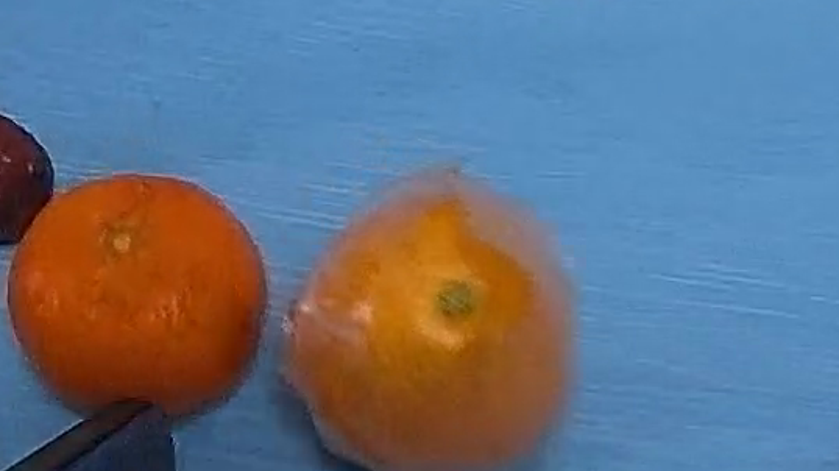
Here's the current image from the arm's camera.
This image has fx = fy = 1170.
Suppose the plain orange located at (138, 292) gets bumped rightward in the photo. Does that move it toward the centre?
yes
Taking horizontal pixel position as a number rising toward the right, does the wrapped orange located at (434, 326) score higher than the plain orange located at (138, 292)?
yes
